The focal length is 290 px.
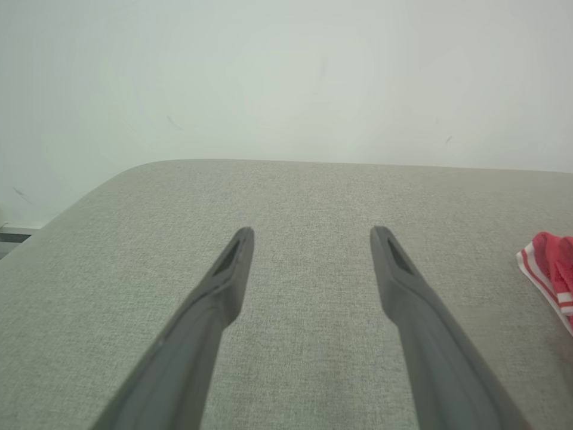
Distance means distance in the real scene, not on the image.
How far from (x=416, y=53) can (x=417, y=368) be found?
1.994 ft

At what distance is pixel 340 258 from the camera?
0.259 m

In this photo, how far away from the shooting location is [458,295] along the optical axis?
21.9 cm

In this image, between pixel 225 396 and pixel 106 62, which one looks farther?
pixel 106 62

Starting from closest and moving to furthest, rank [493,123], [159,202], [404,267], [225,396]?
1. [404,267]
2. [225,396]
3. [159,202]
4. [493,123]

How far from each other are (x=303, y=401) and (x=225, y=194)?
264 millimetres

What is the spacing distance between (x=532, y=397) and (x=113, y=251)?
0.359 metres

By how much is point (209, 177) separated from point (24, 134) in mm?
590

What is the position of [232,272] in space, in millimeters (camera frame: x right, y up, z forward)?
(-16, -17, 85)

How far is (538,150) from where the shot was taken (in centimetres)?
58.0

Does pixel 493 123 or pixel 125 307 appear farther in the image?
pixel 493 123

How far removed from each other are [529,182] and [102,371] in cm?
53.4

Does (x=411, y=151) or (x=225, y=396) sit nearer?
(x=225, y=396)

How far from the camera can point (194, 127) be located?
0.649 metres

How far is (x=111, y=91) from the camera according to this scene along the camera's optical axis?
633mm

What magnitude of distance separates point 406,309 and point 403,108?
0.591m

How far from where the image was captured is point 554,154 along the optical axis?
1.894 ft

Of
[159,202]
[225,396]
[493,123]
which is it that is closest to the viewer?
[225,396]

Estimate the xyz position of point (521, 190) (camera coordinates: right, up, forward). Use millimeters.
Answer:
(316, 34, 362)

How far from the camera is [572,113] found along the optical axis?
535 millimetres

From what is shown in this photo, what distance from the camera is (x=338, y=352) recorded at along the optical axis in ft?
0.624

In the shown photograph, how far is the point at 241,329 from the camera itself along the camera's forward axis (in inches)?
8.20

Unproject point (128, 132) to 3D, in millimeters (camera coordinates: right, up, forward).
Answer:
(-349, 183, 672)
